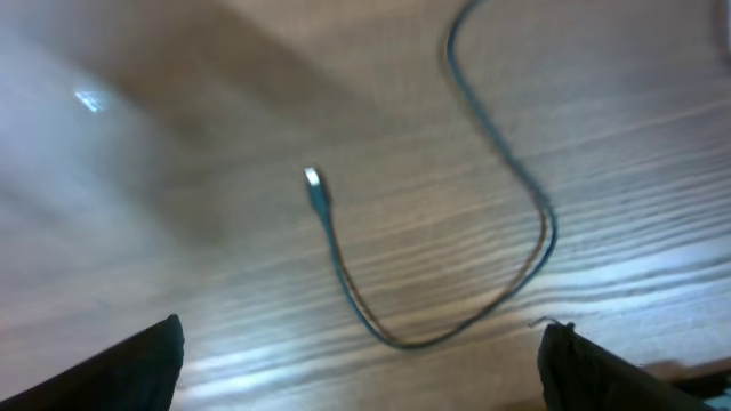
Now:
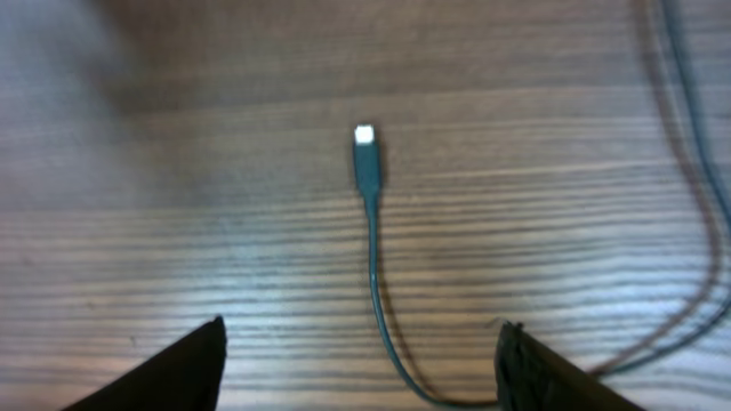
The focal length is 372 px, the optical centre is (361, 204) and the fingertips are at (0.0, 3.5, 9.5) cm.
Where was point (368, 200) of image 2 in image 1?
[323, 217]
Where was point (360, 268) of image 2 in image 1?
[328, 263]
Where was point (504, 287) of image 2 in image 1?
[421, 256]
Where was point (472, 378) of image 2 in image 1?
[418, 325]
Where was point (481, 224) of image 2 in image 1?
[397, 220]
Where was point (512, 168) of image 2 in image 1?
[406, 182]
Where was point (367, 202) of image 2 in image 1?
[322, 218]
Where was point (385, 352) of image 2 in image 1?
[357, 318]
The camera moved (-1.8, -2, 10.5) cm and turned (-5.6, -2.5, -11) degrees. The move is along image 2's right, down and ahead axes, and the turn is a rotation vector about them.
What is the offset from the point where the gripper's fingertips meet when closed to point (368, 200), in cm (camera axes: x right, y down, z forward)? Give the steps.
Same point in image 1: (323, 217)
Lens distortion: small
Without the rotation = (323, 217) rotated by (5.6, 2.5, 11) degrees = (341, 175)
Parallax in x = 341 - 368 = -27 px
Pixels from centre = 341 - 361 = -20 px
Depth = (focal length * move right - pixels from centre * move ahead) / parallax = (372 * (-1.8) - (-20) * 10.5) / (-27) = (-669.6 - (-210)) / (-27) = -459.6 / (-27) = 17.0 cm
Right of the camera = (x - centre x) * depth / focal length = (368 - 361) * 17.0 / 372 = 0.3 cm
Down from the camera = (y - centre y) * depth / focal length = (200 - 204) * 17.0 / 372 = -0.2 cm
Offset = (right, down, depth) - fingertips = (0.3, -0.2, 17.0) - (0.0, 3.5, 9.5) = (0.3, -3.7, 7.5) cm
Between the fingers? no
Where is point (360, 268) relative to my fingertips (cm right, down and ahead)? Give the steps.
Same point in image 1: (328, 263)
Lens distortion: small
Without the rotation = (328, 263) rotated by (5.6, 2.5, 11) degrees = (337, 221)
Parallax in y = 221 - 268 = -47 px
Pixels from centre = 221 - 204 = 17 px
Depth = (focal length * move down - pixels from centre * move ahead) / parallax = (372 * (-2) - 17 * 10.5) / (-47) = (-744 - 178.5) / (-47) = -922.5 / (-47) = 19.6 cm
Right of the camera = (x - centre x) * depth / focal length = (360 - 361) * 19.6 / 372 = -0.1 cm
Down from the camera = (y - centre y) * depth / focal length = (268 - 204) * 19.6 / 372 = 3.4 cm
Offset = (right, down, depth) - fingertips = (-0.1, 3.4, 19.6) - (0.0, 3.5, 9.5) = (-0.1, -0.1, 10.1) cm
Between the fingers? no
